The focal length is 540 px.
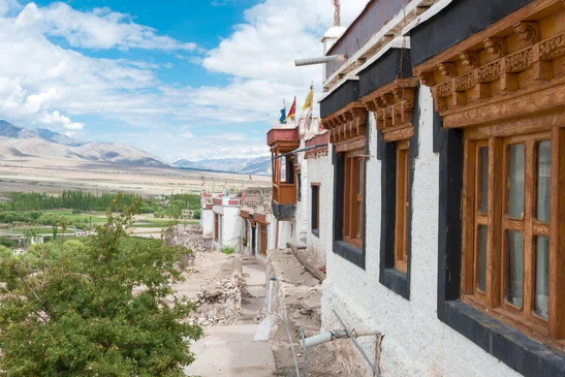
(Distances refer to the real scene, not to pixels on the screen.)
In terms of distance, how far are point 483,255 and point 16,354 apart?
512cm

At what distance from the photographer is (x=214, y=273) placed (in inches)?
1103

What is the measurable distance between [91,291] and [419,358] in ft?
12.9

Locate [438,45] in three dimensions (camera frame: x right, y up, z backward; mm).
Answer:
(1163, 1063, -3988)

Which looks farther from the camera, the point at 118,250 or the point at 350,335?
the point at 118,250

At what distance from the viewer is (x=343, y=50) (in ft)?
29.0

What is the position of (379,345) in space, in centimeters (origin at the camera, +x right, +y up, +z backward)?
(106, -172, -589)

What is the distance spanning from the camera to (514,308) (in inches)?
141

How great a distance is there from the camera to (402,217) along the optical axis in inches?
225

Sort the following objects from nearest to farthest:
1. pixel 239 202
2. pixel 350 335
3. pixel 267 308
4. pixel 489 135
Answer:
1. pixel 489 135
2. pixel 350 335
3. pixel 267 308
4. pixel 239 202

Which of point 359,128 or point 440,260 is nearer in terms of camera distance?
point 440,260

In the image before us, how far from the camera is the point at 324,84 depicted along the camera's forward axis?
386 inches

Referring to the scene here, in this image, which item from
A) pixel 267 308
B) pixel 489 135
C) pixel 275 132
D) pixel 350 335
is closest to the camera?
pixel 489 135

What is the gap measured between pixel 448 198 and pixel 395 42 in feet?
5.56

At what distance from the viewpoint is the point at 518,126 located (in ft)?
11.1

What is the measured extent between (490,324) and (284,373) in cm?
475

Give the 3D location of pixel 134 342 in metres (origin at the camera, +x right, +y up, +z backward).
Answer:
(-1.77, -1.84, -6.49)

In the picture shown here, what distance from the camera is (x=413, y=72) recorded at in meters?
4.46

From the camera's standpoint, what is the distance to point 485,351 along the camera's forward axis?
363 cm

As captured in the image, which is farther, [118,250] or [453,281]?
[118,250]

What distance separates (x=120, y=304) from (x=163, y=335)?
0.67m

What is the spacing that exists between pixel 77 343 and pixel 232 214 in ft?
99.0

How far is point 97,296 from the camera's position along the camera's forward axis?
6.43 m
